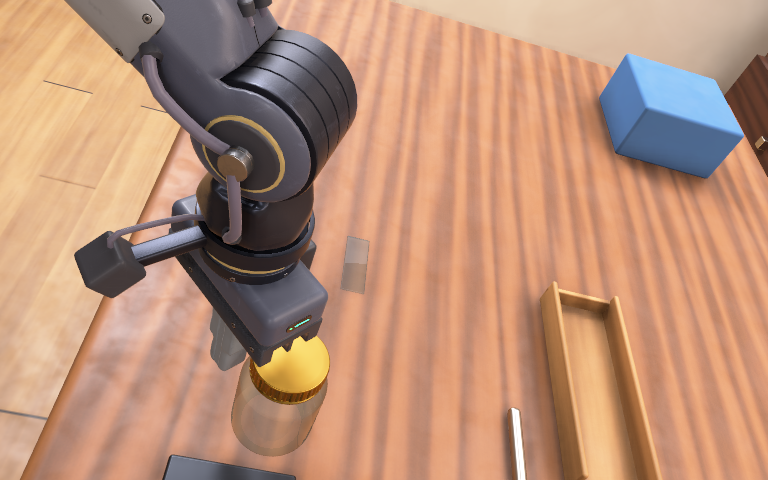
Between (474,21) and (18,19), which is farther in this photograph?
(474,21)

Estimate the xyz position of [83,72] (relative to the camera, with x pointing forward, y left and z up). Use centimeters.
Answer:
(197.1, 91.3, 50.9)

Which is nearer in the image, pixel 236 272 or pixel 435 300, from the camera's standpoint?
pixel 236 272

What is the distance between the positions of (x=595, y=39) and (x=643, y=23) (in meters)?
0.203

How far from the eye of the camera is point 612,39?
2.859m

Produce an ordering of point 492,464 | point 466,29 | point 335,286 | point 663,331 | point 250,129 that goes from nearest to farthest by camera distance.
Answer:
point 250,129 < point 492,464 < point 335,286 < point 663,331 < point 466,29

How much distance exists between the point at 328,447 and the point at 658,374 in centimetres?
38.1

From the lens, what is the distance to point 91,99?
1903mm

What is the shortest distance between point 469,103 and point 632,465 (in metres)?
0.552

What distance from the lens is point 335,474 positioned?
53.2cm

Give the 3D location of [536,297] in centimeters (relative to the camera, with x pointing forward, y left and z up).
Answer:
(73.1, -17.2, -6.5)

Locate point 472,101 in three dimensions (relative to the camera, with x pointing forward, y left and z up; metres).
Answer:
(0.965, -0.132, 0.206)

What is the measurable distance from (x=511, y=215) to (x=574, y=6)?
226.6cm

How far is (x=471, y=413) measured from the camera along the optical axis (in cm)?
60.7

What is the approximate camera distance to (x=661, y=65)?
101.8cm

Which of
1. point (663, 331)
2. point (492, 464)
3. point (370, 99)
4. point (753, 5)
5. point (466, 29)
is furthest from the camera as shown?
point (753, 5)

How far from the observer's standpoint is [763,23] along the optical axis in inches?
108.89

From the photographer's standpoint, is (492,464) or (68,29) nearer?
(492,464)

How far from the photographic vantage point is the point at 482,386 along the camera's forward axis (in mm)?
630

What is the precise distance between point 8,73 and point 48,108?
0.185m

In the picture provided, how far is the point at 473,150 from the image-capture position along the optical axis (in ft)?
2.900

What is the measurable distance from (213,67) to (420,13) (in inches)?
34.81

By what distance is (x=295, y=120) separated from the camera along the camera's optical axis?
293 millimetres
